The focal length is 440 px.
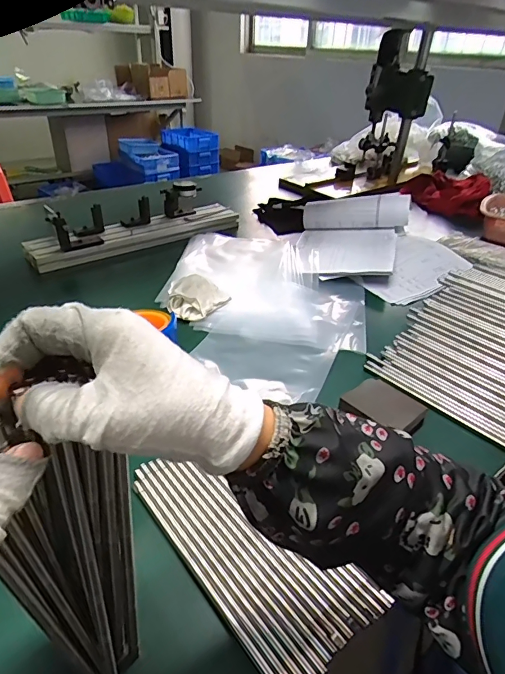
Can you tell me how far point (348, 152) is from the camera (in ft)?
5.08

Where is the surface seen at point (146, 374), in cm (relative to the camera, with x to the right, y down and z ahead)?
(-4.8, 1.7, 19.6)

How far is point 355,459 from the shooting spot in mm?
229

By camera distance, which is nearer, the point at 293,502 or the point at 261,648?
the point at 293,502

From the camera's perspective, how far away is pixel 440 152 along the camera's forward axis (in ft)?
4.64

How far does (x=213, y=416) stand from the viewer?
0.20 m

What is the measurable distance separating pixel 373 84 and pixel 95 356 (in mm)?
1322

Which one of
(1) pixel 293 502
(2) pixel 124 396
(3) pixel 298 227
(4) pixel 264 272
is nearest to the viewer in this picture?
(2) pixel 124 396

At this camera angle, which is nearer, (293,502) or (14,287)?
(293,502)

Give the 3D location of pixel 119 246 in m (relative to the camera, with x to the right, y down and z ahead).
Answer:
(-0.270, -0.184, 0.882)

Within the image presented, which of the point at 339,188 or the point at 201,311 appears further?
the point at 339,188

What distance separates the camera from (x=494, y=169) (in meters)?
1.16

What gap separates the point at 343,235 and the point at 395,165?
1.763 ft

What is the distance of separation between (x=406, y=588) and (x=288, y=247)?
766 millimetres

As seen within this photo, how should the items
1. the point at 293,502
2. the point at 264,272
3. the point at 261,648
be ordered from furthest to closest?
the point at 264,272 → the point at 261,648 → the point at 293,502

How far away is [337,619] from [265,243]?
29.19 inches

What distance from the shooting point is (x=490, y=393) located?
1.840 ft

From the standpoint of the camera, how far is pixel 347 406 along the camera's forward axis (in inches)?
20.79

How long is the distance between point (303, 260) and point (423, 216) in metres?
0.54

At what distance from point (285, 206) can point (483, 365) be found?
686 mm

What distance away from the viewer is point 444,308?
2.200 feet

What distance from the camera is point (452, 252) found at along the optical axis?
2.845 feet

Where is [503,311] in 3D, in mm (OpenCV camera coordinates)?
(370, -38, 643)
